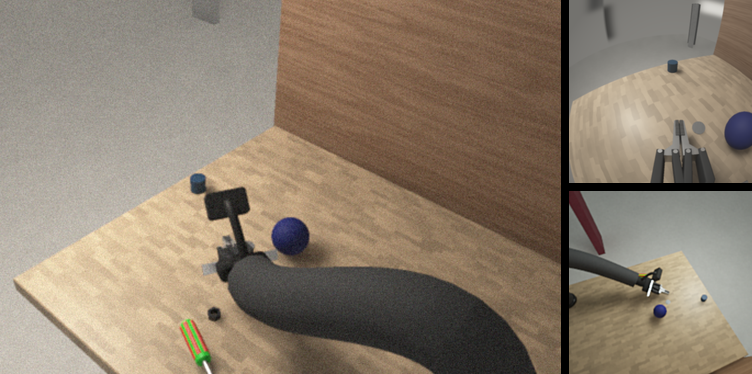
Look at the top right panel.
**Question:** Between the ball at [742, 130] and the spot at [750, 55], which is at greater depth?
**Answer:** The spot at [750, 55].

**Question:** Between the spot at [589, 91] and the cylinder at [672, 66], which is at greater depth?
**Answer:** The spot at [589, 91].

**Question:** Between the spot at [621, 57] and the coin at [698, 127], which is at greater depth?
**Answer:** The spot at [621, 57].

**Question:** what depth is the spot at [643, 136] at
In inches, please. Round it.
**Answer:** 5 in.

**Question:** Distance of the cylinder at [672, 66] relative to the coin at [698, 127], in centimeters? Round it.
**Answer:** 17 cm.

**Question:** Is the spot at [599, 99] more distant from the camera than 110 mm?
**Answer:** Yes.

